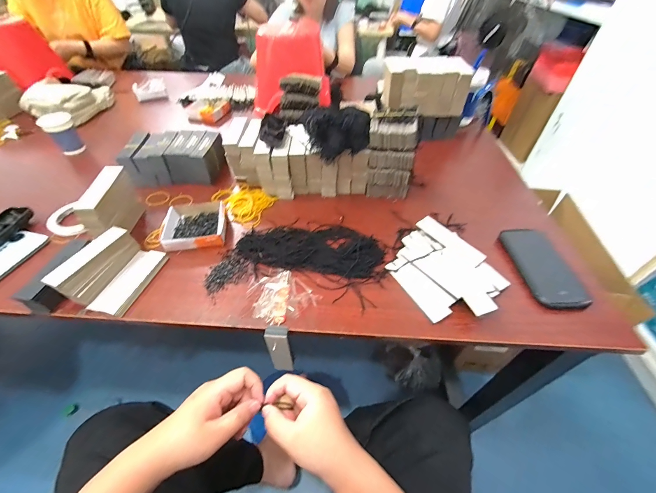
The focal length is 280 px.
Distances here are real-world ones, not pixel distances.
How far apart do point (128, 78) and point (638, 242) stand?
7.854 ft

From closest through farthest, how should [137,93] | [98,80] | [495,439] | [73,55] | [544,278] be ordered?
[544,278], [137,93], [98,80], [73,55], [495,439]

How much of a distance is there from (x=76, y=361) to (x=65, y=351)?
8.1 cm

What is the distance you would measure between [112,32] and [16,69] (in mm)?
507

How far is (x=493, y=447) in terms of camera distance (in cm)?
169.6

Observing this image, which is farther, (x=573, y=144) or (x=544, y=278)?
(x=573, y=144)

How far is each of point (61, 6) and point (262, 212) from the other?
5.284 ft

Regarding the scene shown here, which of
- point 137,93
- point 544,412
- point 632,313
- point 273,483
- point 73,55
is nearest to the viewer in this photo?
point 273,483

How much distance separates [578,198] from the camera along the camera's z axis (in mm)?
1613

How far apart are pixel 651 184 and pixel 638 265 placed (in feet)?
1.149

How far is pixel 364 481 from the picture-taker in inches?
10.92

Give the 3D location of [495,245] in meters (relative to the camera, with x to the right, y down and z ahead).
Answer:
(0.318, -0.001, 0.540)

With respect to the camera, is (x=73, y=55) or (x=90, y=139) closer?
(x=90, y=139)

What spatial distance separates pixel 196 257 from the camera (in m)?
0.534

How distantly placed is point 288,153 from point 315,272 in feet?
0.867

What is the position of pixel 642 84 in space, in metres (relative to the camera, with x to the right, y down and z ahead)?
(1.414, -0.728, 1.278)

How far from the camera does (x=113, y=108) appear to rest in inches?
40.63

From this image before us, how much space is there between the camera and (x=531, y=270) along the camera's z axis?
0.482m

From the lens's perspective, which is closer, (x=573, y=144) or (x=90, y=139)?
(x=90, y=139)

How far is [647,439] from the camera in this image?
117.0 cm

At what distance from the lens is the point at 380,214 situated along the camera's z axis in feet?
2.025

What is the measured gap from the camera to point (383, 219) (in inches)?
23.83

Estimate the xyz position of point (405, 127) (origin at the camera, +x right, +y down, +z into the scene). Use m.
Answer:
(0.156, -0.238, 0.571)
